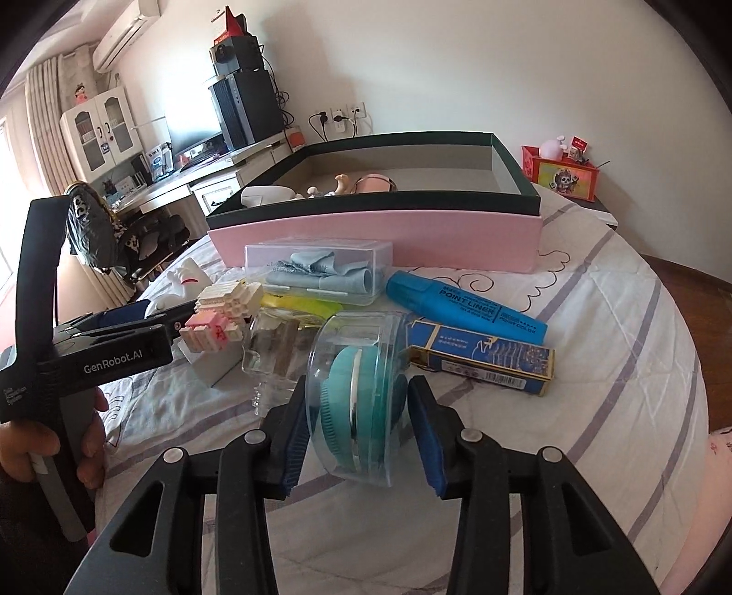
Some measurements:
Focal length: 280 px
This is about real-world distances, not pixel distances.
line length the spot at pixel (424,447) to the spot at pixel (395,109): 138 centimetres.
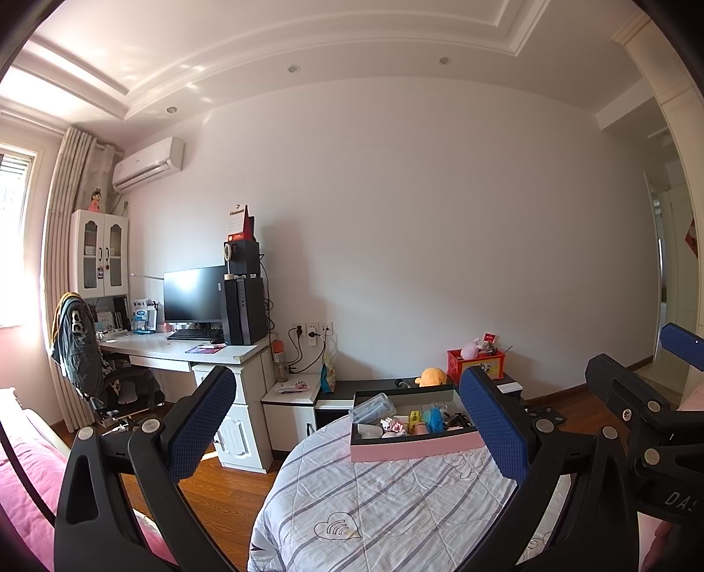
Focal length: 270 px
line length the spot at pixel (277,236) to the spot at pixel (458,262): 118 centimetres.
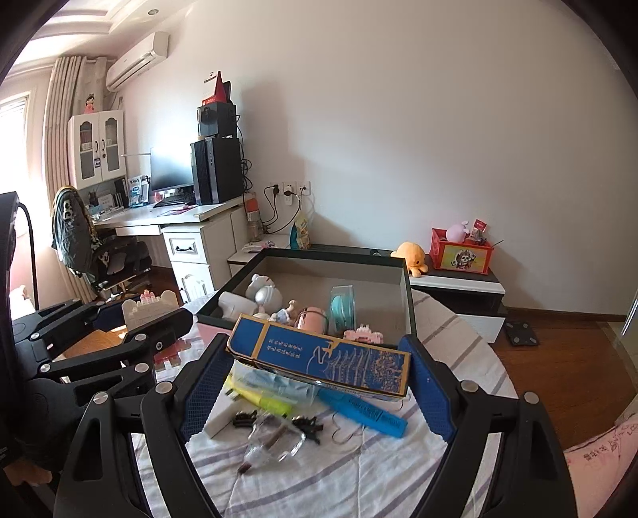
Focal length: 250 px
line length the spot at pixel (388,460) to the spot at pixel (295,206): 140 centimetres.
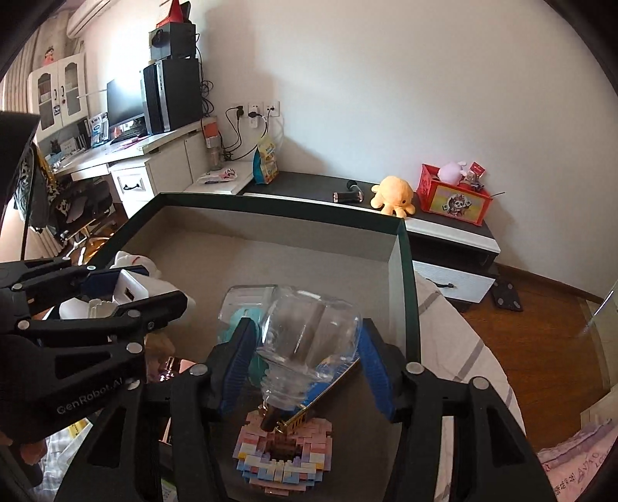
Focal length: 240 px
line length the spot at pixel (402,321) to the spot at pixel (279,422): 10 centimetres.
